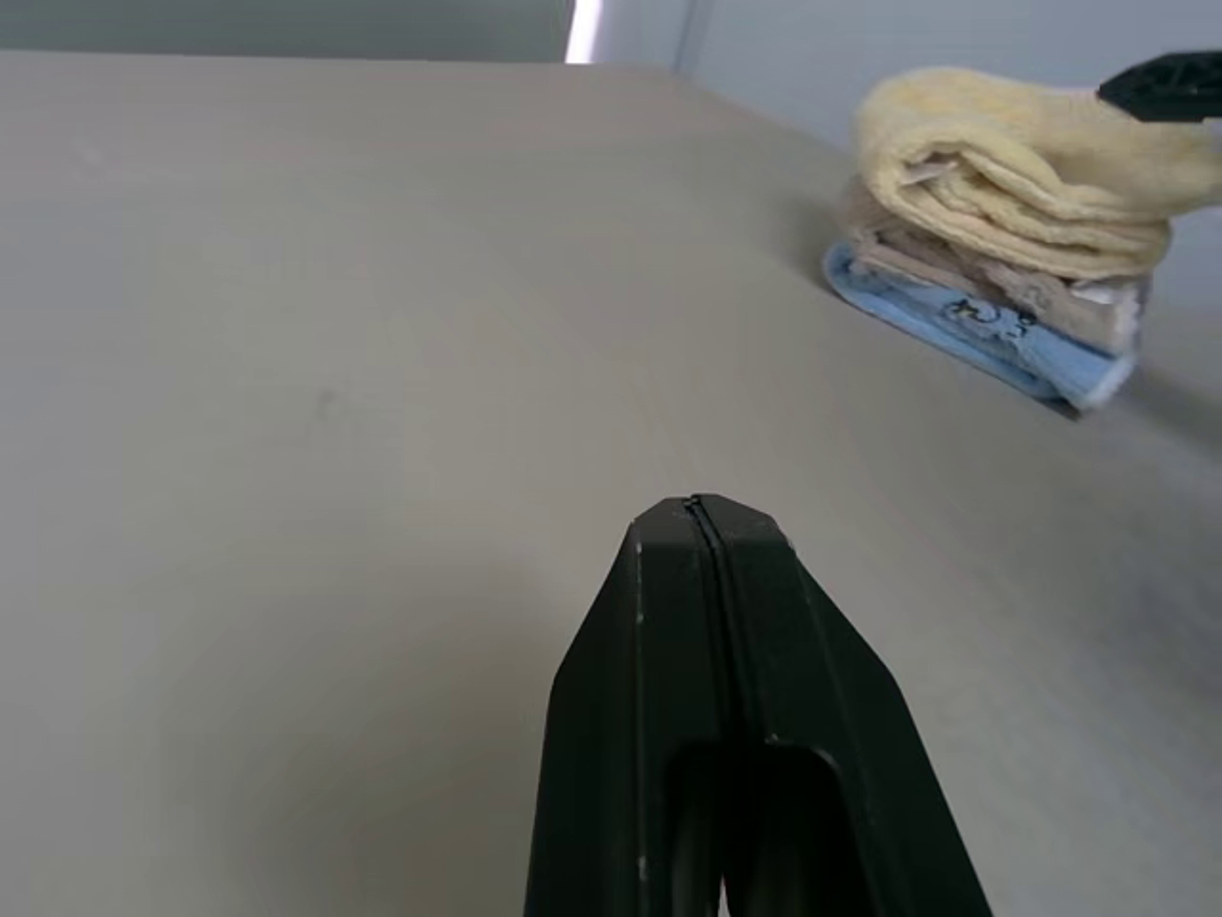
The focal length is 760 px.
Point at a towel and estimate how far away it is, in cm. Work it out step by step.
Location: (1033, 176)
Opposite edges: (858, 120), (1174, 215)
Span in pixels = √((1174 - 858)² + (215 - 120)²) = 330 px
Real span ≈ 15.8 cm
Depth = focal length · real span / span in pixels = 760 · 15.8 / 330 = 36.4 cm
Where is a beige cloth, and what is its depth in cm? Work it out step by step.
Location: (888, 243)
Opposite edges: (840, 216), (1138, 319)
Span in pixels = √((1138 - 840)² + (319 - 216)²) = 315 px
Real span ≈ 14.9 cm
Depth = focal length · real span / span in pixels = 760 · 14.9 / 315 = 35.9 cm
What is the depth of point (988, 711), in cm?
21.3
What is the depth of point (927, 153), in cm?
36.1
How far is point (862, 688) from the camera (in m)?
0.06
